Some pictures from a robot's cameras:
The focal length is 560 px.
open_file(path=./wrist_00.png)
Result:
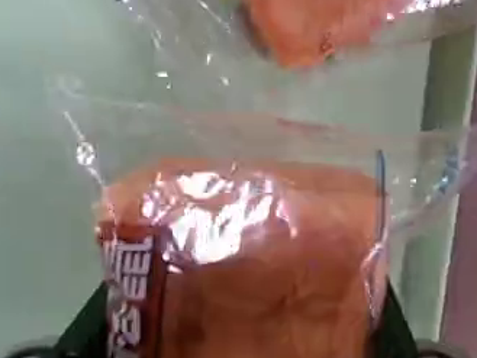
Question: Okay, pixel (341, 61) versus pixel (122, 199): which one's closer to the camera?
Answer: pixel (122, 199)

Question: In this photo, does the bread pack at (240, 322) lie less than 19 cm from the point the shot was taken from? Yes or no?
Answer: Yes.

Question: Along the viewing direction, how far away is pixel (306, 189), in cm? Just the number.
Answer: 12.1

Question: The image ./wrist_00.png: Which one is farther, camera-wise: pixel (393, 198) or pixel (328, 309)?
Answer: pixel (393, 198)

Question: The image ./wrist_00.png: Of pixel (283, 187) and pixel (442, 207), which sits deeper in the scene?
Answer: pixel (442, 207)

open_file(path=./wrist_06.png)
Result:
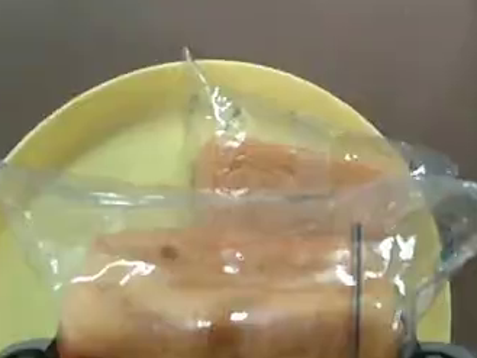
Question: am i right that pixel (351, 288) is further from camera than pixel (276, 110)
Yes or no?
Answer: No.

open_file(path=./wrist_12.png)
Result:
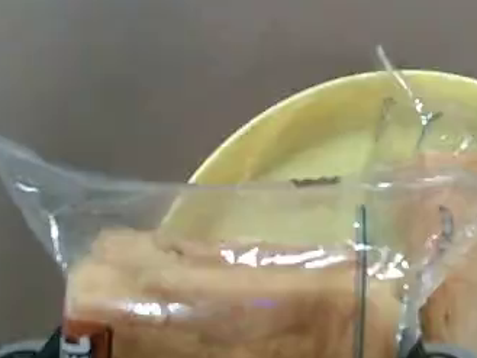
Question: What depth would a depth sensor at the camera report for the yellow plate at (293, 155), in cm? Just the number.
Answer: 19.4

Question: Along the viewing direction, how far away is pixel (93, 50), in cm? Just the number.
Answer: 20.1

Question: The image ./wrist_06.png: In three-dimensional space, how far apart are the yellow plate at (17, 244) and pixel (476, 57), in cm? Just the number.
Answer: 22.0

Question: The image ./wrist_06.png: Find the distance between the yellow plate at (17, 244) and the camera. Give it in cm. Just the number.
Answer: 21.1

